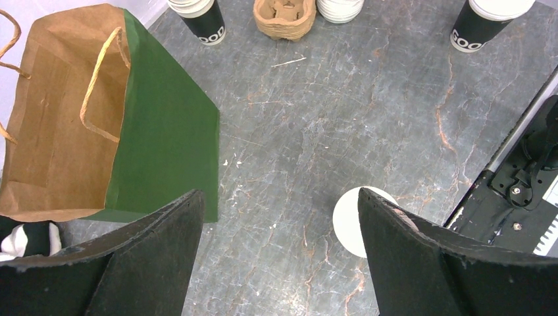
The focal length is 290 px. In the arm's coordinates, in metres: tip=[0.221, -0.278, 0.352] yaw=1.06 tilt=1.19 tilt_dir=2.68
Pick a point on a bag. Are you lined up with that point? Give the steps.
Bag: pixel (111, 111)
Spot straight below the gripper: (309, 230)
Offset right in the image ~ -0.274 m
Offset up in the image ~ 0.163 m
Image right, in the arm's axes = (cos(yaw), sin(yaw)) = (cos(1.06), sin(1.06)) = (0.489, 0.872)
Image up, in the arm's axes = (-sin(yaw), cos(yaw)) = (-0.872, 0.489)
Move = offset right * image right + offset up * image up = -0.274 * (0.489, 0.872) + 0.163 * (-0.872, 0.489) = (-0.276, -0.159) m
Target = tip + move = (0.221, -0.278) + (-0.276, -0.159) = (-0.055, -0.437) m
Distance to move = sqrt((-0.276)**2 + (-0.159)**2) = 0.319 m
Lined up (within 0.02 m)? 0.319 >= 0.02, so no
